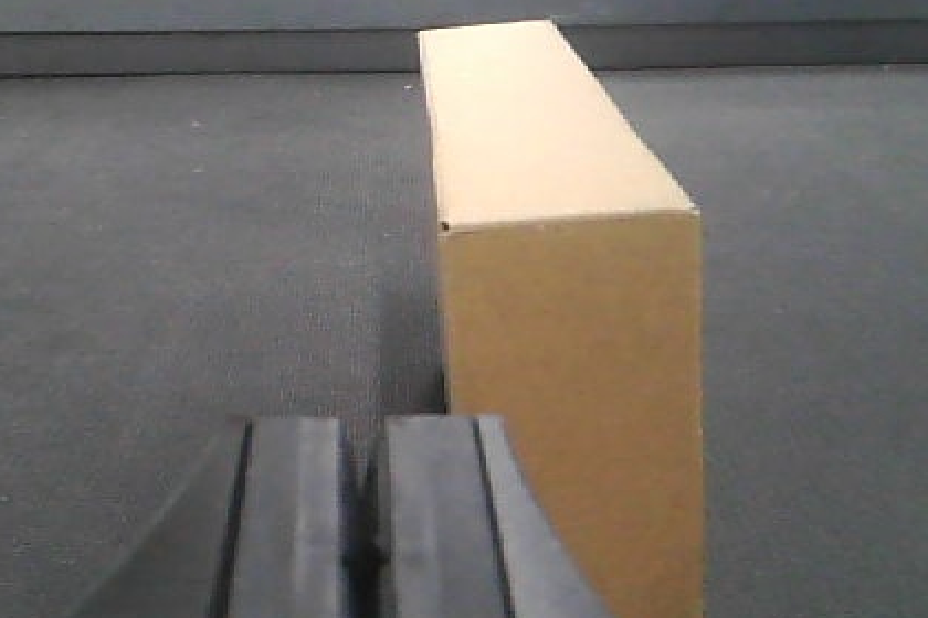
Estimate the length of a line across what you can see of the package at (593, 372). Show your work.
Actual span ≈ 5.4 cm
Edges: (448, 383), (699, 365)
Span in pixels = √((699 − 448)² + (383 − 365)²) = 252 px
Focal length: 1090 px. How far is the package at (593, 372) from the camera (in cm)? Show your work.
Distance from the camera = focal length × actual span / span in pixels = 1090 × 5.4 / 252 = 23.4 cm
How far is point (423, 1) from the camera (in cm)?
99.1
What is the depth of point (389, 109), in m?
0.893
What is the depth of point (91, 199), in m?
0.703
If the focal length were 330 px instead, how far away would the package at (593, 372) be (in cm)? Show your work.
Distance from the camera = focal length × actual span / span in pixels = 330 × 5.4 / 252 = 7.1 cm
